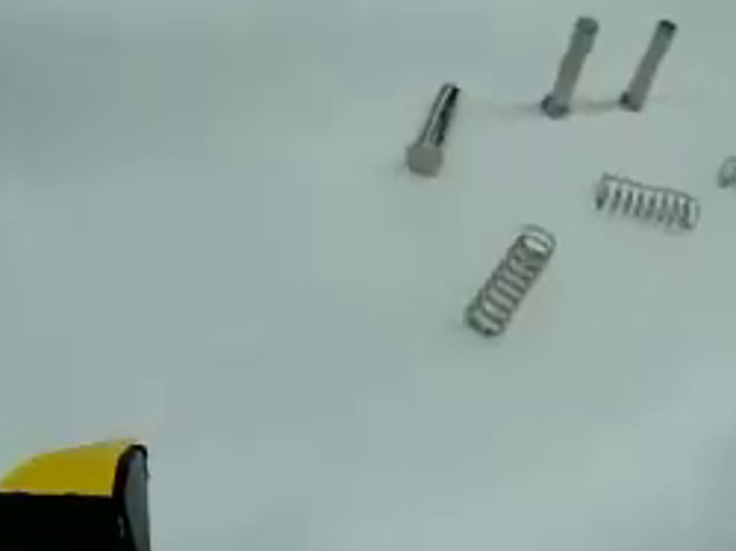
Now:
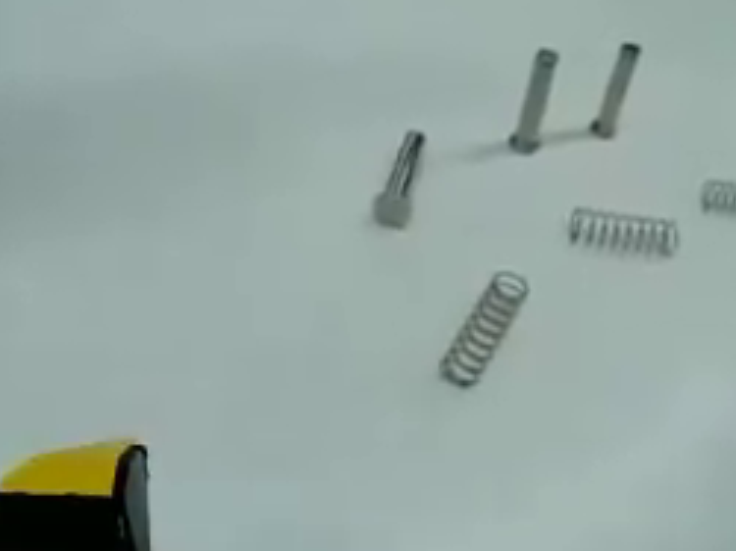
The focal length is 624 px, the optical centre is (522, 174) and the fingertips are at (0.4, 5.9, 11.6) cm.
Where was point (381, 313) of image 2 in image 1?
[407, 259]
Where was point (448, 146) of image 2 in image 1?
[482, 102]
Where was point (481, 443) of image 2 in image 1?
[497, 397]
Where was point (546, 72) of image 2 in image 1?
[585, 39]
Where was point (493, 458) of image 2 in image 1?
[509, 410]
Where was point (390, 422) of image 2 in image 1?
[410, 367]
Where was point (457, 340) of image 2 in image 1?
[483, 289]
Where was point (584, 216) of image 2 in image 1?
[611, 183]
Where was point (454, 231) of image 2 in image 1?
[485, 184]
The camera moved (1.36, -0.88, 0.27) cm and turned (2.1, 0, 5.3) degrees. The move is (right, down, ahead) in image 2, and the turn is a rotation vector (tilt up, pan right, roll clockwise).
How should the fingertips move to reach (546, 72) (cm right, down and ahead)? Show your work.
In image 1: (585, 39)
Lens distortion: small
With the camera's turn undone = (585, 39) rotated by (-2.1, 0, -5.3) degrees = (573, 58)
Disparity in x = 573 - 546 = 27 px
Pixels from centre = 573 - 522 = 51 px
Depth = (focal length · move right - pixels from centre · move ahead) / disparity = (624 · 1.36 - 51 · 0.27) / 27 = (848.64 - 13.77) / 27 = 834.87 / 27 = 30.9 cm
Right of the camera = (x - centre x) · depth / focal length = (546 - 522) · 30.9 / 624 = 1.2 cm
Down from the camera = (y - centre y) · depth / focal length = (72 - 174) · 30.9 / 624 = -5.1 cm
Offset = (right, down, depth) - fingertips = (1.2, -5.1, 30.9) - (0.4, 5.9, 11.6) = (0.8, -11.0, 19.3) cm
Would closing now pinch that exact spot? no
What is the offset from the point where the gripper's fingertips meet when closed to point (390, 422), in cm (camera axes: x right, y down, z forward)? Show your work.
In image 1: (410, 367)
Lens distortion: too large to triangulate
Depth by eye ≈ 20.5 cm
Right of the camera ≈ -4.7 cm
Down from the camera ≈ 8.8 cm
Offset = (right, down, depth) - fingertips = (-4.7, 8.8, 20.5) - (0.4, 5.9, 11.6) = (-5.1, 2.9, 8.9) cm
Would closing now pinch that exact spot? no
